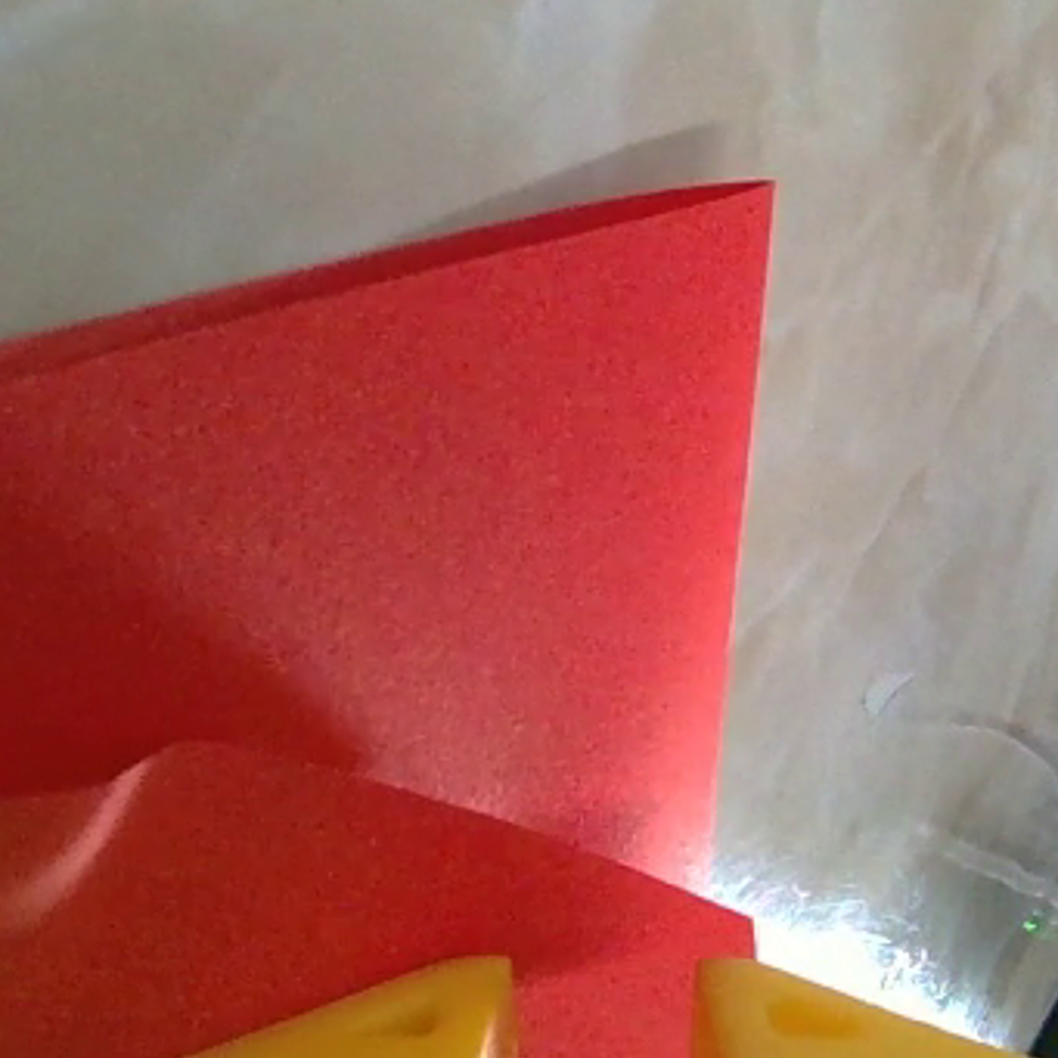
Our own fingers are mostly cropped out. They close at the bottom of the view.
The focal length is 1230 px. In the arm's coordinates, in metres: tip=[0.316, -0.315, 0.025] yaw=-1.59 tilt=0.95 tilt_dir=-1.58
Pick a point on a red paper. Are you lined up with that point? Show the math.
Red paper: at (386, 516)
Spot straight below the gripper: (562, 996)
Gap right in the picture ≈ -0.010 m
Gap up in the picture ≈ 0.042 m
Picture right, in the arm's axes = (cos(yaw), sin(yaw)) = (cos(-1.59), sin(-1.59)) = (-0.019, -1.000)
Picture up, in the arm's axes = (-sin(yaw), cos(yaw)) = (1.000, -0.019)
Move = gap right × picture right + gap up × picture up = -0.010 × (-0.019, -1.000) + 0.042 × (1.000, -0.019) = (0.042, 0.009) m
New position = tip + move = (0.316, -0.315) + (0.042, 0.009) = (0.358, -0.306) m
Distance to move = √(0.042² + 0.009²) = 0.043 m
Lined up (within 0.02 m)? 0.043 ≥ 0.02, so no
